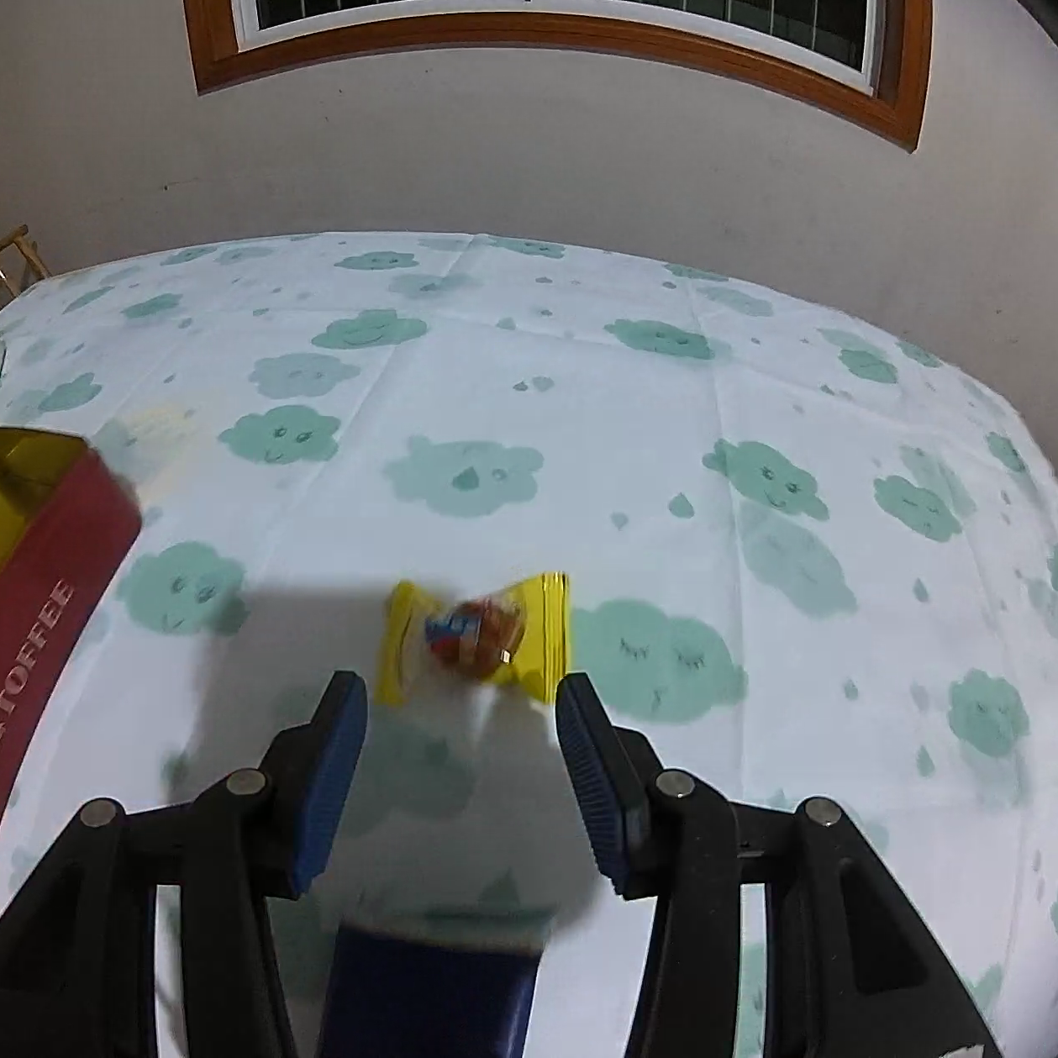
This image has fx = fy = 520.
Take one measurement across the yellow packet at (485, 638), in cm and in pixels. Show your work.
Physical size ≈ 6.1 cm
Endpoints: (384, 638), (570, 638)
Size in pixels = 570 - 384 = 186 px
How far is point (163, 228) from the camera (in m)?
1.046
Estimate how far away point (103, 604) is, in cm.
18.4
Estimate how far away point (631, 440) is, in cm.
22.8
